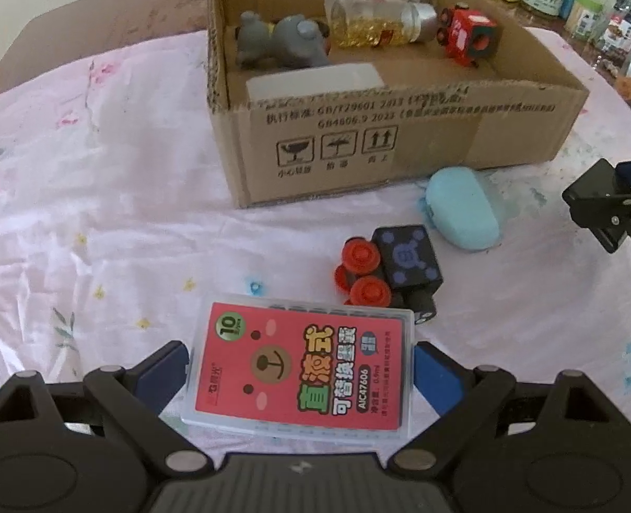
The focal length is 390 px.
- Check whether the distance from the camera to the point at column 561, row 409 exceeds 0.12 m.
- no
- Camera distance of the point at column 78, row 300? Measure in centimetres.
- 19.2 cm
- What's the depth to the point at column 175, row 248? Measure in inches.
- 8.4 in
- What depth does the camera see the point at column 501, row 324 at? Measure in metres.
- 0.200 m
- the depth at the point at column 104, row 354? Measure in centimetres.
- 17.9 cm
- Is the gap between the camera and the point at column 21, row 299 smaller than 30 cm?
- yes
